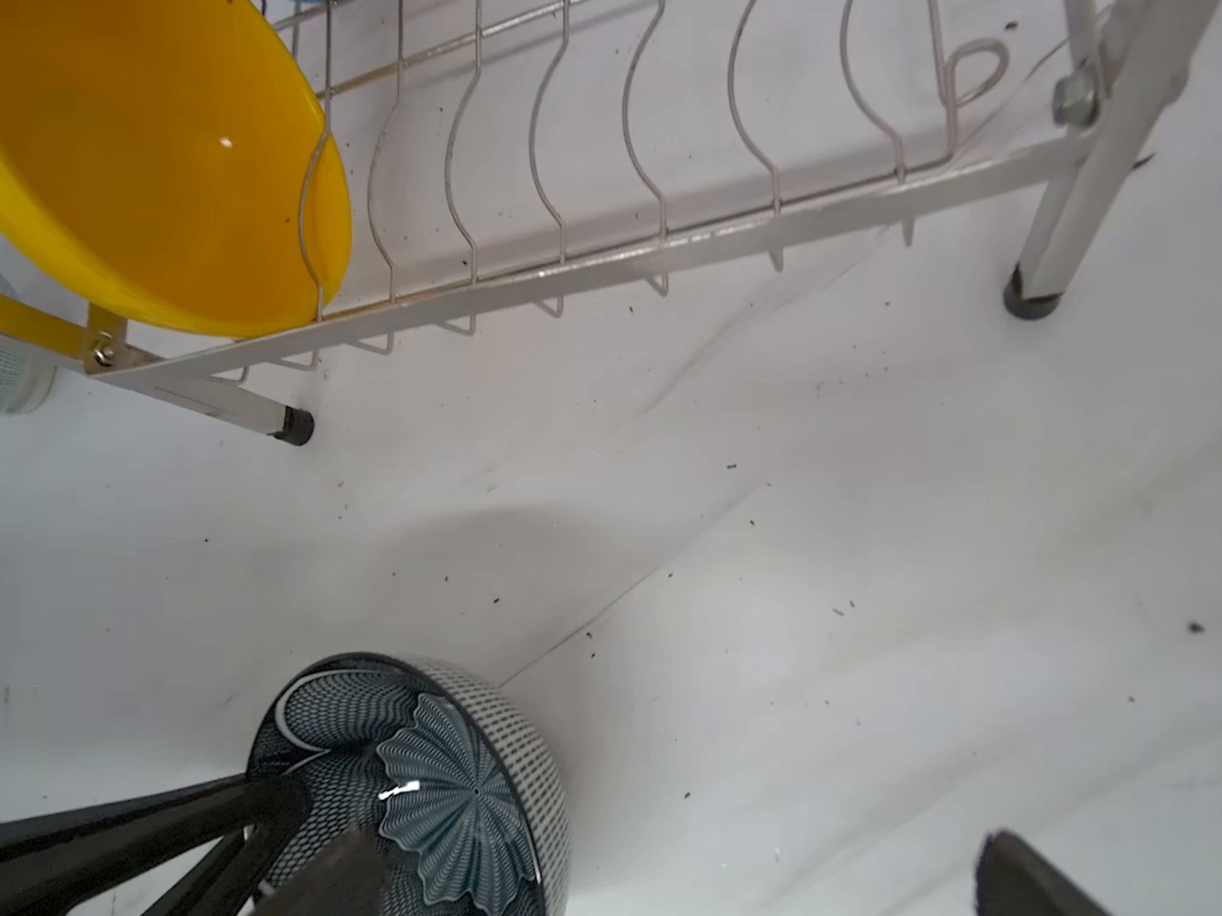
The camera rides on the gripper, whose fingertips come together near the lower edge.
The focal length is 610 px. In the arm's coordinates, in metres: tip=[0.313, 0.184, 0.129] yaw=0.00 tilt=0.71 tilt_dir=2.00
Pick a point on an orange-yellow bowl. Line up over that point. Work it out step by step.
Orange-yellow bowl: at (127, 123)
Where the gripper would land: (780, 740)
Error right in the picture ≈ -0.178 m
Error up in the picture ≈ 0.179 m
Picture right, in the arm's axes = (cos(yaw), sin(yaw)) = (cos(0.00), sin(0.00)) = (1.000, 0.000)
Picture up, in the arm's axes = (-sin(yaw), cos(yaw)) = (0.000, 1.000)
Move = error right * picture right + error up * picture up = -0.178 * (1.000, 0.000) + 0.179 * (0.000, 1.000) = (-0.178, 0.179) m
New position = tip + move = (0.313, 0.184) + (-0.178, 0.179) = (0.135, 0.363) m
Distance to move = sqrt((-0.178)^2 + 0.179^2) = 0.252 m
Lined up already (within 0.02 m)? 0.252 >= 0.02, so no
